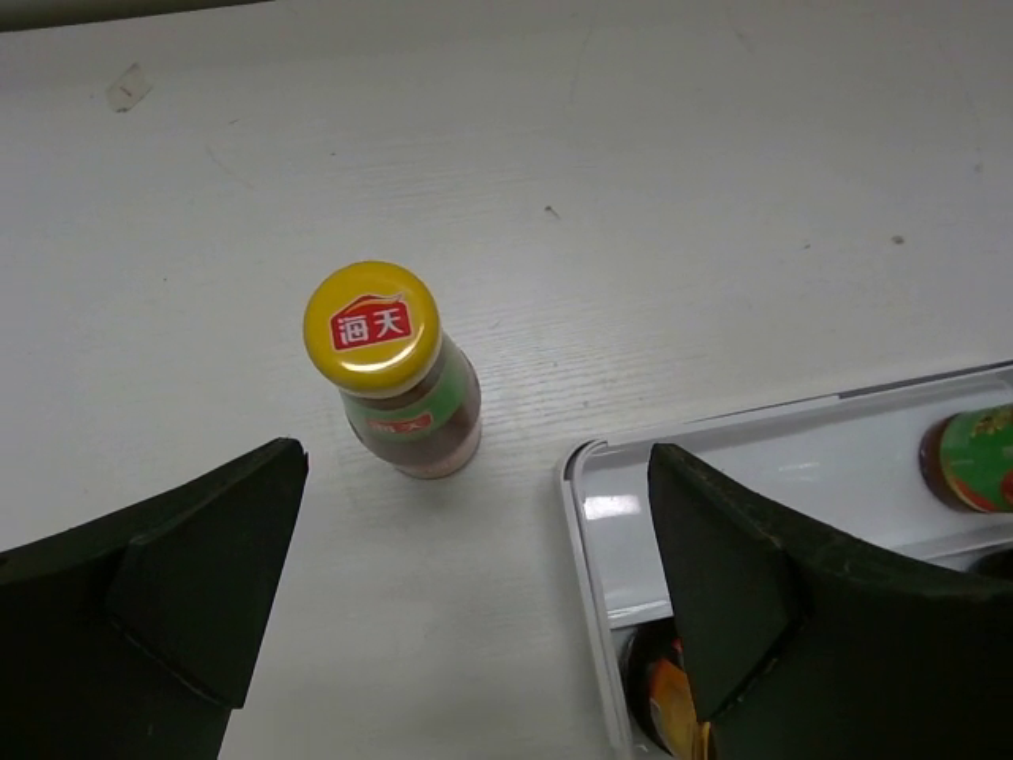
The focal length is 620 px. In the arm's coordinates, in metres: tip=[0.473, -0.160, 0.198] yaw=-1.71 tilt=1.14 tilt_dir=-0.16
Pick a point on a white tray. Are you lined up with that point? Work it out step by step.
White tray: pixel (834, 458)
Where the gripper would land if lowered vertically: (466, 506)
Offset right in the picture ~ 0.194 m
Offset up in the picture ~ 0.026 m
Picture right, in the arm's axes = (cos(yaw), sin(yaw)) = (cos(-1.71), sin(-1.71)) = (-0.139, -0.990)
Picture up, in the arm's axes = (-sin(yaw), cos(yaw)) = (0.990, -0.139)
Move = offset right * picture right + offset up * picture up = 0.194 * (-0.139, -0.990) + 0.026 * (0.990, -0.139) = (-0.001, -0.196) m
Goal = tip + move = (0.473, -0.160) + (-0.001, -0.196) = (0.472, -0.356) m
Distance to move = sqrt((-0.001)**2 + (-0.196)**2) = 0.196 m
Lined up (within 0.02 m)? 0.196 >= 0.02, so no
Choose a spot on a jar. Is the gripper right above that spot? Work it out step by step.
Jar: pixel (966, 458)
Where the gripper would land if lowered vertically: (466, 506)
Offset right in the picture ~ 0.238 m
Offset up in the picture ~ 0.021 m
Picture right, in the arm's axes = (cos(yaw), sin(yaw)) = (cos(-1.71), sin(-1.71)) = (-0.139, -0.990)
Picture up, in the arm's axes = (-sin(yaw), cos(yaw)) = (0.990, -0.139)
Move = offset right * picture right + offset up * picture up = 0.238 * (-0.139, -0.990) + 0.021 * (0.990, -0.139) = (-0.012, -0.239) m
Goal = tip + move = (0.473, -0.160) + (-0.012, -0.239) = (0.461, -0.399) m
Distance to move = sqrt((-0.012)**2 + (-0.239)**2) = 0.239 m
Lined up (within 0.02 m)? 0.239 >= 0.02, so no
